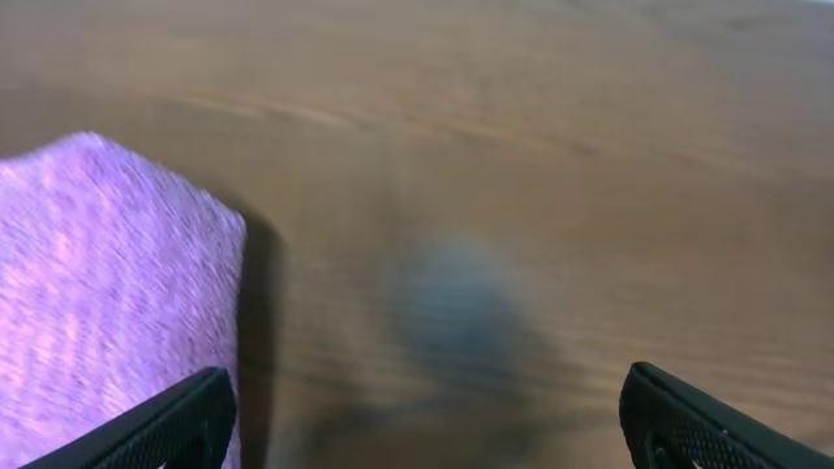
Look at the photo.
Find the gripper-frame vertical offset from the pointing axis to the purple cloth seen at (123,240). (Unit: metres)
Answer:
up 0.010 m
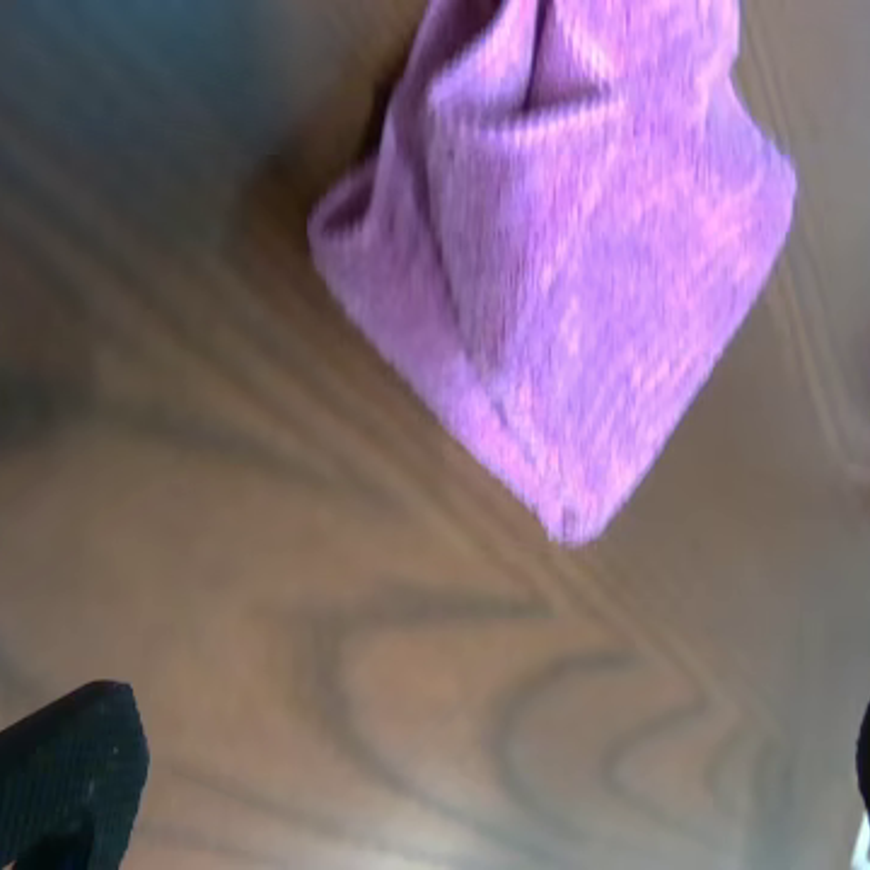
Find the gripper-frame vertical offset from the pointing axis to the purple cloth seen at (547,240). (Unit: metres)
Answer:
up 0.036 m
